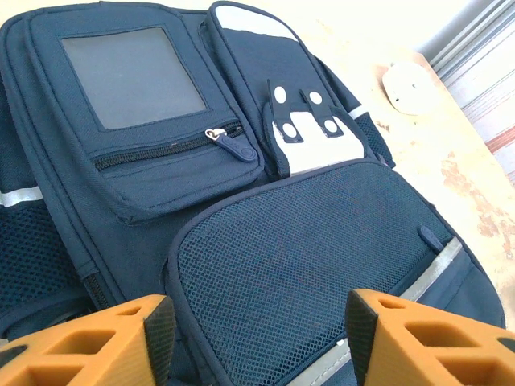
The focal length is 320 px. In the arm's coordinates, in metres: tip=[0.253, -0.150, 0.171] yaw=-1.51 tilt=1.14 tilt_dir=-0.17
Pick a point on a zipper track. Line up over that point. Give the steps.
Zipper track: pixel (233, 128)
Going straight down, the gripper lands at: (190, 350)
Offset right in the image ~ 0.011 m
Offset up in the image ~ 0.149 m
Image right, in the arm's axes = (cos(yaw), sin(yaw)) = (cos(-1.51), sin(-1.51)) = (0.061, -0.998)
Image up, in the arm's axes = (-sin(yaw), cos(yaw)) = (0.998, 0.061)
Move = offset right * image right + offset up * image up = 0.011 * (0.061, -0.998) + 0.149 * (0.998, 0.061) = (0.149, -0.002) m
Target = tip + move = (0.253, -0.150) + (0.149, -0.002) = (0.402, -0.152) m
Length of the move = sqrt(0.149**2 + (-0.002)**2) = 0.149 m
Already lined up (within 0.02 m)? 0.149 >= 0.02, so no
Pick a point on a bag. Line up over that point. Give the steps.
Bag: pixel (213, 173)
Going straight down, the gripper lands at: (190, 350)
Offset right in the image ~ 0.000 m
Offset up in the image ~ 0.106 m
Image right, in the arm's axes = (cos(yaw), sin(yaw)) = (cos(-1.51), sin(-1.51)) = (0.061, -0.998)
Image up, in the arm's axes = (-sin(yaw), cos(yaw)) = (0.998, 0.061)
Move = offset right * image right + offset up * image up = 0.000 * (0.061, -0.998) + 0.106 * (0.998, 0.061) = (0.106, 0.006) m
Target = tip + move = (0.253, -0.150) + (0.106, 0.006) = (0.359, -0.144) m
Length of the move = sqrt(0.106**2 + 0.006**2) = 0.106 m
Already lined up (within 0.02 m)? 0.106 >= 0.02, so no
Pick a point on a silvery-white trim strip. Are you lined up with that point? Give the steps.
Silvery-white trim strip: pixel (17, 199)
Going straight down, the gripper lands at: (190, 350)
Offset right in the image ~ -0.104 m
Offset up in the image ~ 0.074 m
Image right, in the arm's axes = (cos(yaw), sin(yaw)) = (cos(-1.51), sin(-1.51)) = (0.061, -0.998)
Image up, in the arm's axes = (-sin(yaw), cos(yaw)) = (0.998, 0.061)
Move = offset right * image right + offset up * image up = -0.104 * (0.061, -0.998) + 0.074 * (0.998, 0.061) = (0.068, 0.108) m
Target = tip + move = (0.253, -0.150) + (0.068, 0.108) = (0.321, -0.042) m
Length of the move = sqrt(0.068**2 + 0.108**2) = 0.128 m
Lined up (within 0.02 m)? 0.128 >= 0.02, so no
